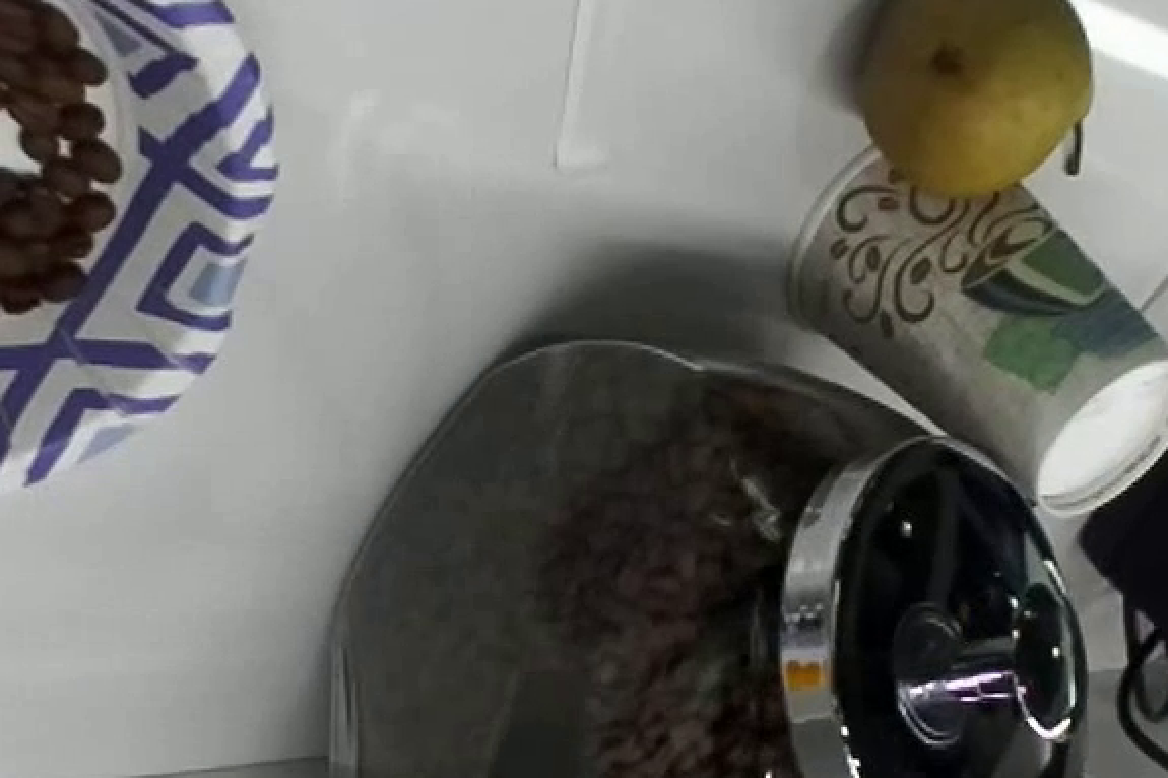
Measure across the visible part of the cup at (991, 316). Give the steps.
Actual size ≈ 13.2 cm
Edge pixels: (829, 191), (1164, 449)
Apparent size = √((1164 - 829)² + (449 - 191)²) = 423 px
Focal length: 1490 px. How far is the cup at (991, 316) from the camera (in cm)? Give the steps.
Depth = focal length × actual size / apparent size = 1490 × 13.2 / 423 = 46.5 cm
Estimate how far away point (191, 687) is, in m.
0.47
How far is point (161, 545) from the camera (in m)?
0.43
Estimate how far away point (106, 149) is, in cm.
33.4
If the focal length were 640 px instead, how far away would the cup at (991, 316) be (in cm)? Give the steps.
Depth = focal length × actual size / apparent size = 640 × 13.2 / 423 = 20.0 cm
